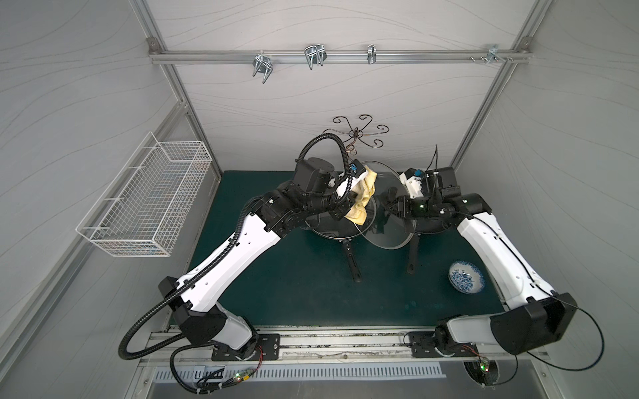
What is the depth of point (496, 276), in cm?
46.9
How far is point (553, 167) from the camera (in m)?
0.71
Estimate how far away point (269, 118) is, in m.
1.03
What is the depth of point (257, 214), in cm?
44.7
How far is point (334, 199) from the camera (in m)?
0.54
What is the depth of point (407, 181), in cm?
71.0
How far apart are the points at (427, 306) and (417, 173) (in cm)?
46.9
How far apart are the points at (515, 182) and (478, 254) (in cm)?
51.9
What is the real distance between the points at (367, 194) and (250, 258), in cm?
30.2
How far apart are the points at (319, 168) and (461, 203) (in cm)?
32.4
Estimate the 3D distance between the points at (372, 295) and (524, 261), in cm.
51.6
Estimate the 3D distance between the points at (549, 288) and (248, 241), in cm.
52.8
